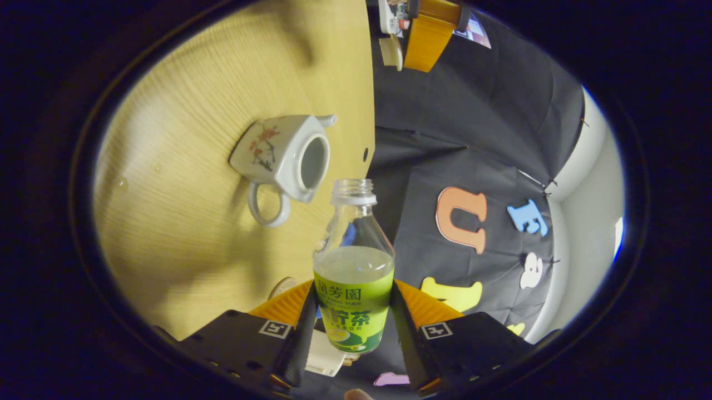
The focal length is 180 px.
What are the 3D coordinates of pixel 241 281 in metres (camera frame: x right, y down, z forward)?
(-0.137, 0.103, 0.157)

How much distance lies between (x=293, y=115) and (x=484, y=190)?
40.75 inches

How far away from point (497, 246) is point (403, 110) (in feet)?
3.056

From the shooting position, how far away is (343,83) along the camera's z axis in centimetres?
33.6

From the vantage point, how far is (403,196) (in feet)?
2.498

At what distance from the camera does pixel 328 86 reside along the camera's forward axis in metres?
0.279

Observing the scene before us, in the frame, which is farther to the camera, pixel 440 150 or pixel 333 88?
pixel 440 150

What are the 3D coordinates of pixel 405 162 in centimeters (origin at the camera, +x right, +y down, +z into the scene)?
(24.4, -24.2, 86.2)

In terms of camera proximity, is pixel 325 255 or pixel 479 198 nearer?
pixel 325 255

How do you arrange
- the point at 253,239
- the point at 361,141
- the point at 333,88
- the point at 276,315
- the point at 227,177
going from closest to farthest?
the point at 276,315 < the point at 227,177 < the point at 253,239 < the point at 333,88 < the point at 361,141

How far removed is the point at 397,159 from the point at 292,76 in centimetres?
76.3

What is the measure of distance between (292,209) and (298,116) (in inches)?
7.34

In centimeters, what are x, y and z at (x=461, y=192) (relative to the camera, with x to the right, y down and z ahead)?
(52.7, -6.8, 79.3)

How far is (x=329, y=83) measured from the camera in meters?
0.275

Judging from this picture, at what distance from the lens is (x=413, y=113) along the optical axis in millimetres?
791

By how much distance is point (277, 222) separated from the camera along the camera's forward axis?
114mm

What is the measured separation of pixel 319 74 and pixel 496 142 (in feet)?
3.419

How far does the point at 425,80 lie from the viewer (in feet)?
2.136

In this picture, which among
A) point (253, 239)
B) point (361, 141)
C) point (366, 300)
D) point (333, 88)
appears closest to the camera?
point (366, 300)

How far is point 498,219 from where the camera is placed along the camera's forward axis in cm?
74.3

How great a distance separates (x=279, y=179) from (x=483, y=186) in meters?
1.057

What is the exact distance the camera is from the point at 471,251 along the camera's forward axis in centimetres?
66.2

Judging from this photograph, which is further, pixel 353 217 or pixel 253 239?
pixel 253 239
